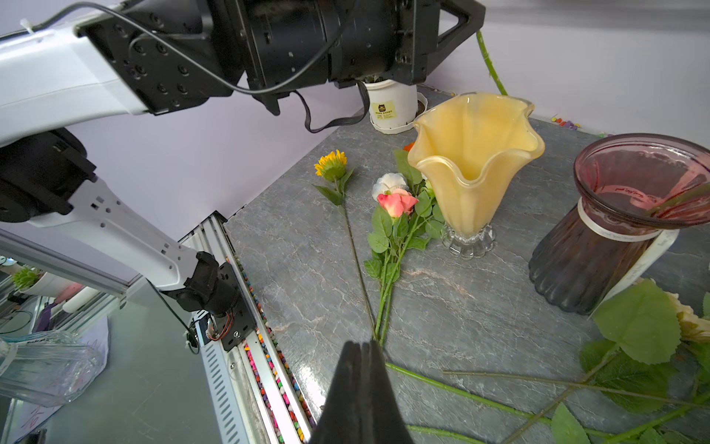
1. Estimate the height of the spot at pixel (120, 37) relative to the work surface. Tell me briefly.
Measured up from the work surface, the spot at pixel (120, 37) is at 420 mm.
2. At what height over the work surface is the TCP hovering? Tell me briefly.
To bring its tips level with the work surface, the hand must descend 330 mm.
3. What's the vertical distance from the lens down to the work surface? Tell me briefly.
The camera is 431 mm above the work surface.
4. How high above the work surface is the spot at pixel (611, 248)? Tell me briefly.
Measured up from the work surface, the spot at pixel (611, 248) is at 146 mm.
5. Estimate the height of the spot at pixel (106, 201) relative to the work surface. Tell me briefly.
Relative to the work surface, the height of the spot at pixel (106, 201) is 302 mm.
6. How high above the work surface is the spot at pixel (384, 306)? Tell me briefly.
Measured up from the work surface, the spot at pixel (384, 306) is at 0 mm.
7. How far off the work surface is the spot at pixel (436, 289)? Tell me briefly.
The spot at pixel (436, 289) is 0 mm above the work surface.
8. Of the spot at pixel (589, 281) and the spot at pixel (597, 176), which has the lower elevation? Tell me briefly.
The one that's lower is the spot at pixel (589, 281).
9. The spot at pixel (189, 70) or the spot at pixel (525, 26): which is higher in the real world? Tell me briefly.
The one that's higher is the spot at pixel (189, 70).
